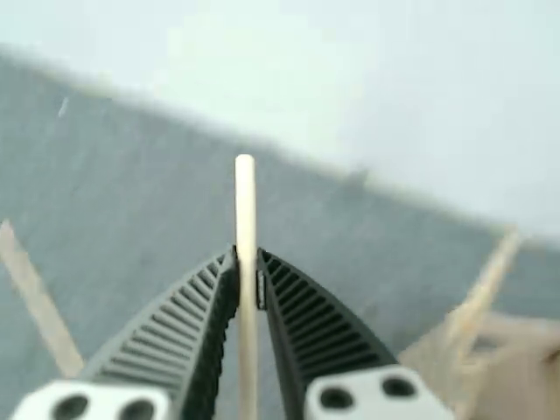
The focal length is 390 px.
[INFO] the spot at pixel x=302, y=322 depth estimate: 9.8 cm
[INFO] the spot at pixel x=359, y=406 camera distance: 7.0 cm
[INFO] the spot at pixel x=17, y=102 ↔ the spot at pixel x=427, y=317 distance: 52.5 cm
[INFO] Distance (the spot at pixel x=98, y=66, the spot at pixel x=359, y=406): 49.9 cm
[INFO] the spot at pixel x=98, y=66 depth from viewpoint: 46.5 cm
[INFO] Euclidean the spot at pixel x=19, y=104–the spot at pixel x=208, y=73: 23.6 cm
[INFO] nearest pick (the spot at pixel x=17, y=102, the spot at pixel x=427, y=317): The spot at pixel x=427, y=317
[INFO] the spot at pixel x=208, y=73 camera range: 43.2 cm
